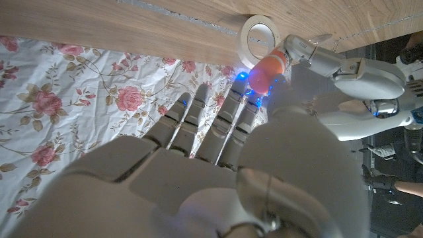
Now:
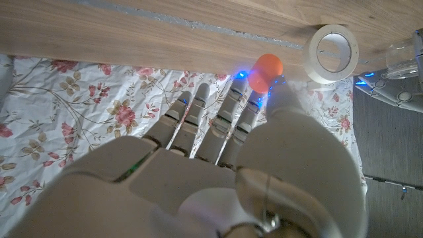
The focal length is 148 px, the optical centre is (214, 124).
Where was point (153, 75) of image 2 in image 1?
[83, 54]
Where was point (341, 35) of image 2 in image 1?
[267, 26]
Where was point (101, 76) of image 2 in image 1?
[2, 52]
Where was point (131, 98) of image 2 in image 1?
[54, 81]
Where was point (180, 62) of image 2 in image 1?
[117, 41]
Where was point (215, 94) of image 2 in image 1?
[163, 79]
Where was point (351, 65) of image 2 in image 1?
hidden
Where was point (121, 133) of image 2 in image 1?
[44, 125]
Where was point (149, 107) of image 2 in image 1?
[82, 93]
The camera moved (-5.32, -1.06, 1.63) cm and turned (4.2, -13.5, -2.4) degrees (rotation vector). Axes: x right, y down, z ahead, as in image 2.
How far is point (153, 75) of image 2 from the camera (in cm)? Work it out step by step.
Match in image 1: (83, 54)
Lens distortion: small, but non-square pixels can throw off triangulation
Depth ≈ 50.2 cm
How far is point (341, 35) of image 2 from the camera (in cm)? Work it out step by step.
Match in image 1: (267, 26)
Lens distortion: small, but non-square pixels can throw off triangulation
Depth ≈ 31.8 cm
